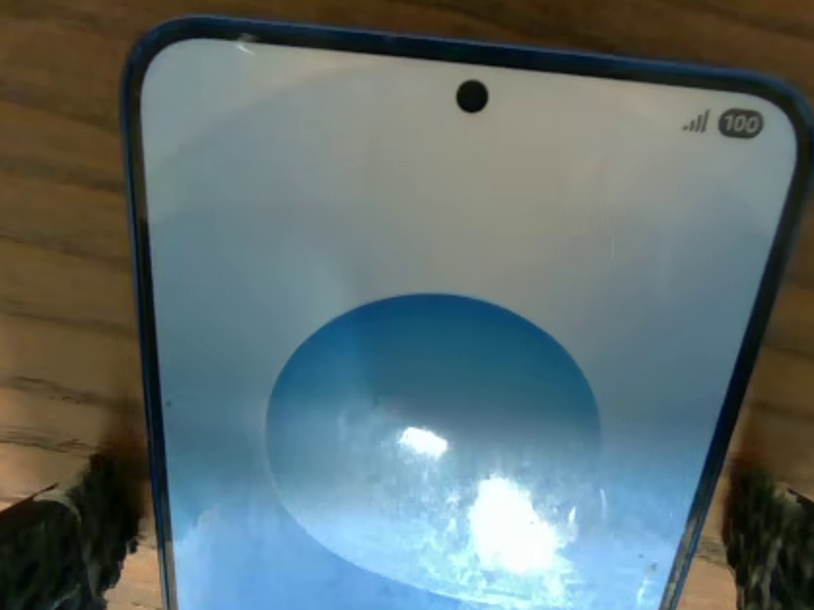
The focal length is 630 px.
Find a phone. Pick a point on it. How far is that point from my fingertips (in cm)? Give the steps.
Where the fingertips would meet: pixel (425, 517), depth ~ 9.5 cm
Phone: pixel (463, 228), depth ~ 7.6 cm
Forward = object depth - fingertip depth = 7.6 - 9.5 = -1.9 cm
Right of the fingertips ~ 0.5 cm
Down from the fingertips ~ -4.2 cm
Total distance = sqrt(forward**2 + right**2 + down**2) = sqrt((-1.9)**2 + 0.5**2 + (-4.2)**2) = 4.6 cm
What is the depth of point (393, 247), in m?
0.077
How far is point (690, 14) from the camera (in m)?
0.071
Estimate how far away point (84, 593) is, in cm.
7.4
